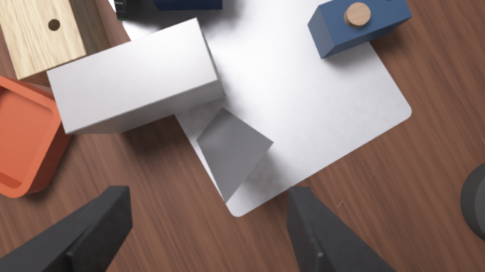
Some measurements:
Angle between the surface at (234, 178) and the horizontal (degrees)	68
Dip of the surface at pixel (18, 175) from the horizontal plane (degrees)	1
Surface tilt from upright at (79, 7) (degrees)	0
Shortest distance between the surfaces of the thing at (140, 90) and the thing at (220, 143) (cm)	1.0
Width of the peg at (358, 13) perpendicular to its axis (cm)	2.1
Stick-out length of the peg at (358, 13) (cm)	0.7
